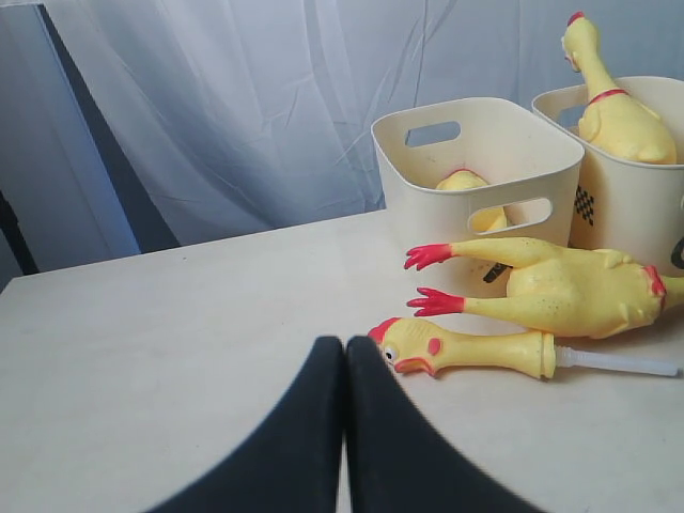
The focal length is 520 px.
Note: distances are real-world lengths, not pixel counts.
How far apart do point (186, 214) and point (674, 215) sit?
0.84 m

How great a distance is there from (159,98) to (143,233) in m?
0.34

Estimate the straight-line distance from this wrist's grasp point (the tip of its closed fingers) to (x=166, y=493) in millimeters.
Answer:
374

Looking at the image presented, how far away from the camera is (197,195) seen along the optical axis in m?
1.03

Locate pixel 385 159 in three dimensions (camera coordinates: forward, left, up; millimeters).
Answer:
(575, -49, 79)

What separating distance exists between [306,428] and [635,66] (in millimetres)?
945

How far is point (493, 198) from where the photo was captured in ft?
1.56

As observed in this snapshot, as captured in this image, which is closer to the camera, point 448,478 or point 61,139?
point 448,478

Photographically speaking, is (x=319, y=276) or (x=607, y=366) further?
(x=319, y=276)

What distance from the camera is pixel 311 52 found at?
792 millimetres

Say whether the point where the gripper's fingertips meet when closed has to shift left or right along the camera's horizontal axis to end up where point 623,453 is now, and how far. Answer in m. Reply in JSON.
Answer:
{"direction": "right", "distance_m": 0.207}

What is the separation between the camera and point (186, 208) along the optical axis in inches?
41.36

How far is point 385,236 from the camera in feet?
2.31

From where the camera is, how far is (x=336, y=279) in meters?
0.63

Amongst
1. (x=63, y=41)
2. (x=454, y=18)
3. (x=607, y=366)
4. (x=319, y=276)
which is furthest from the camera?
(x=63, y=41)

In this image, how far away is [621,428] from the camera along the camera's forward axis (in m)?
0.41

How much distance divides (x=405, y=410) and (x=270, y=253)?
63.2 cm

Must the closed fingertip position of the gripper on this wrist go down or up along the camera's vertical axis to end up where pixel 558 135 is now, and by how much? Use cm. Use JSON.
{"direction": "up", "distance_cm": 13.2}

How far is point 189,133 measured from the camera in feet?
3.00

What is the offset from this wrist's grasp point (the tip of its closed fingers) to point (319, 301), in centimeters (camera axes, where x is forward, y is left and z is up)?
(48.1, 2.6, -4.8)

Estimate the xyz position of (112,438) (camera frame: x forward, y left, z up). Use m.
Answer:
(0.475, 0.204, -0.185)

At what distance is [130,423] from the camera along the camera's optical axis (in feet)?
1.60

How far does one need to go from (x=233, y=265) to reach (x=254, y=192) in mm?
307

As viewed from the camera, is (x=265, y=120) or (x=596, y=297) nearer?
(x=596, y=297)

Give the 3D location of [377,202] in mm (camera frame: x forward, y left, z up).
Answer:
(934, -66, 53)

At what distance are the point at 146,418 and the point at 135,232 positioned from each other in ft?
2.27

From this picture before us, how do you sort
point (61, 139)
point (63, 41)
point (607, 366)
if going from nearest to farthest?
point (607, 366), point (63, 41), point (61, 139)
